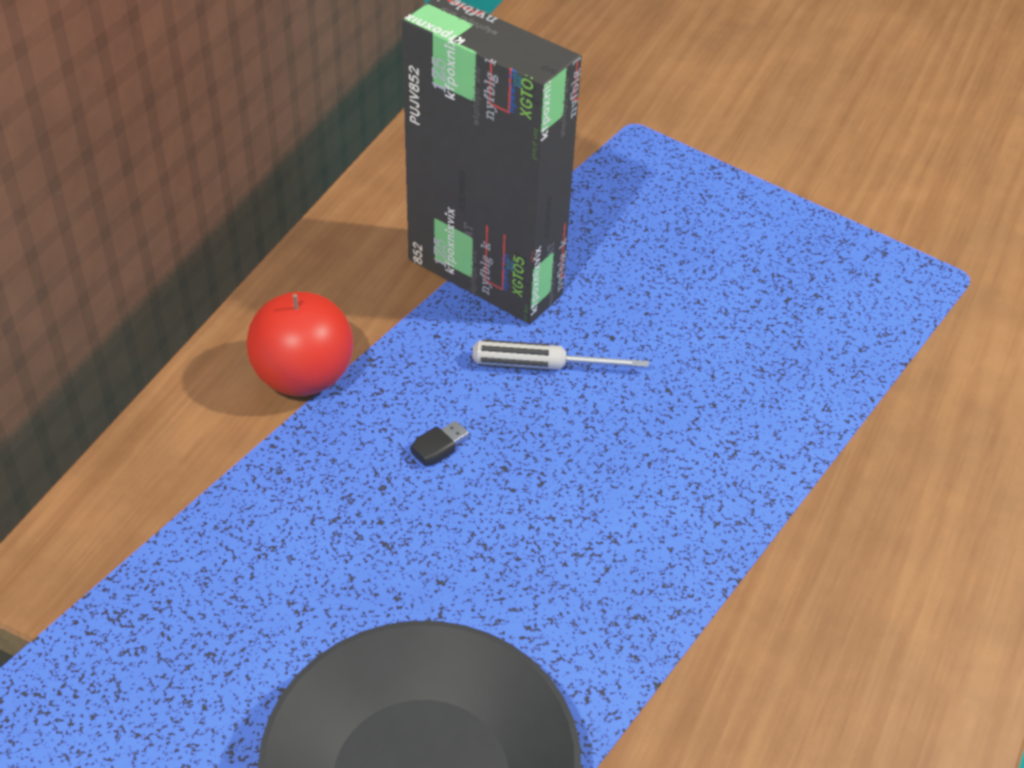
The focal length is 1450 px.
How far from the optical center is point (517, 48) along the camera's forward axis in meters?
0.784

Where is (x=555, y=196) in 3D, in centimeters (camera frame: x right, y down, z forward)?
(2.5, -10.8, 83.7)

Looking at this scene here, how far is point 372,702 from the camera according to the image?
27.70 inches

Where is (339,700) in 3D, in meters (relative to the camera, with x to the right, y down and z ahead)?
(-0.083, 0.152, 0.698)

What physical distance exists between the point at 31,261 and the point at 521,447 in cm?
53.0

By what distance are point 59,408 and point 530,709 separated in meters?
0.716

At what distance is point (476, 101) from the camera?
0.803 m

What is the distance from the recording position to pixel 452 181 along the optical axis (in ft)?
2.810

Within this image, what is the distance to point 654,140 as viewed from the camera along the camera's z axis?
1.024 metres

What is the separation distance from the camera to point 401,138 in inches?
40.10

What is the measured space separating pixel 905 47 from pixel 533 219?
0.437 metres

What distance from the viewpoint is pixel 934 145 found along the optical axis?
103.2 centimetres

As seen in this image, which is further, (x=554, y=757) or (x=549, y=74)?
(x=549, y=74)

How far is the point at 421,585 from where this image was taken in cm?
75.9

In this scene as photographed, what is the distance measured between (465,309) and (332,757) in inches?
12.42

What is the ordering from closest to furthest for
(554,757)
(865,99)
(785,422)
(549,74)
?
(554,757)
(549,74)
(785,422)
(865,99)
